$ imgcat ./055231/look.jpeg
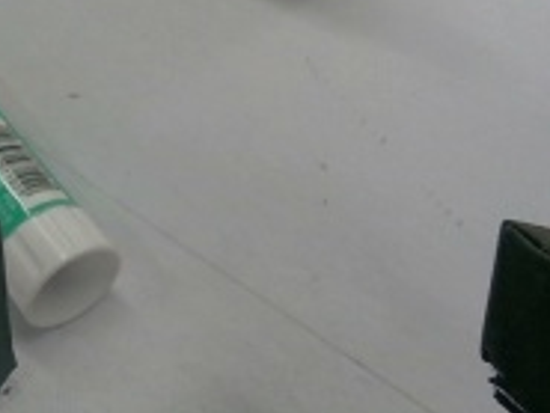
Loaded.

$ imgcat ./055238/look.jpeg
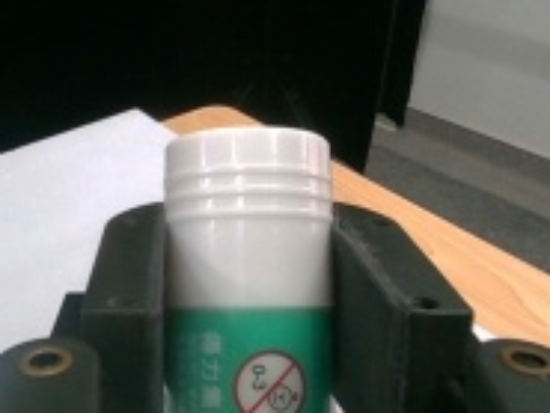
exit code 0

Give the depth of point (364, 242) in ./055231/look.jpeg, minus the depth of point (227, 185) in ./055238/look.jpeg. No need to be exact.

3 inches.

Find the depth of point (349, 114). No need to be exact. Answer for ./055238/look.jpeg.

About 55 inches.

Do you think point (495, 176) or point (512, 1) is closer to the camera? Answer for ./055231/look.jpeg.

Point (495, 176).

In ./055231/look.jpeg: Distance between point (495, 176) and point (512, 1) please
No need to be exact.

About 4 inches.

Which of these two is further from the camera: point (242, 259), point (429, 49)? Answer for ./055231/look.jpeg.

Point (429, 49).

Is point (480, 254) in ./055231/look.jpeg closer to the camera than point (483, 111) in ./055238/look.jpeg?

Yes.

